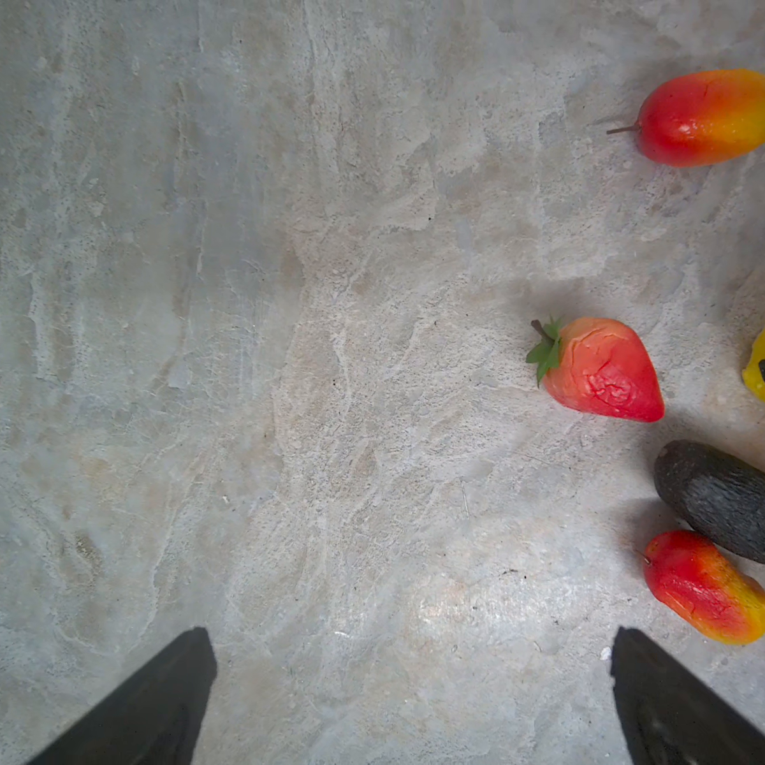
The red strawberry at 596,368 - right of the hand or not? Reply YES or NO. YES.
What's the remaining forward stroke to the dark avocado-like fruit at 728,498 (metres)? Roughly 0.128 m.
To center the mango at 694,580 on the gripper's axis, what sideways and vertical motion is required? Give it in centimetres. The alignment correction needed for the mango at 694,580 in gripper coordinates is 15.9 cm to the right and 11.1 cm down.
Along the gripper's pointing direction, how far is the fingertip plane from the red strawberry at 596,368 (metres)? The red strawberry at 596,368: 0.144 m.
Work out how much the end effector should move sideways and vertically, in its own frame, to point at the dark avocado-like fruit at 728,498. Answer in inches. The alignment correction needed for the dark avocado-like fruit at 728,498 in gripper coordinates is 7.0 in to the right and 2.8 in down.
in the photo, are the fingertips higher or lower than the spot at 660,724 In the photo, the fingertips appear higher than the spot at 660,724.
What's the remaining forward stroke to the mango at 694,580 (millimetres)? Around 111 mm to go.
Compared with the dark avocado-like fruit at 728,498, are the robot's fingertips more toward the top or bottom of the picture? The robot's fingertips are closer to the bottom edge than the dark avocado-like fruit at 728,498.
